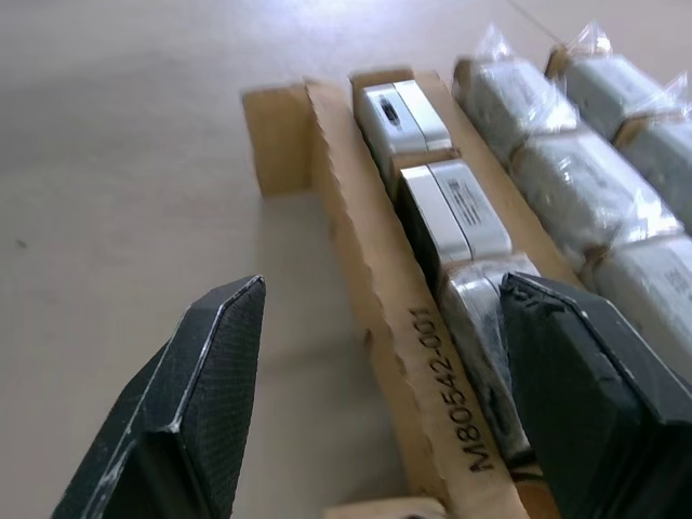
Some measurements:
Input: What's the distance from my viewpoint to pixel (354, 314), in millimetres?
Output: Around 153 mm.
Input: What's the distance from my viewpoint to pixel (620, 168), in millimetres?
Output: Around 134 mm.
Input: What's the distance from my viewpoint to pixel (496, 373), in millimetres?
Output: Around 97 mm.
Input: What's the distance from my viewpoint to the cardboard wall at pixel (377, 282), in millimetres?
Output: Around 125 mm.
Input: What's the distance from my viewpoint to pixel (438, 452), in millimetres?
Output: Around 95 mm.
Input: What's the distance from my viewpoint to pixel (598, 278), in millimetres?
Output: Around 117 mm.
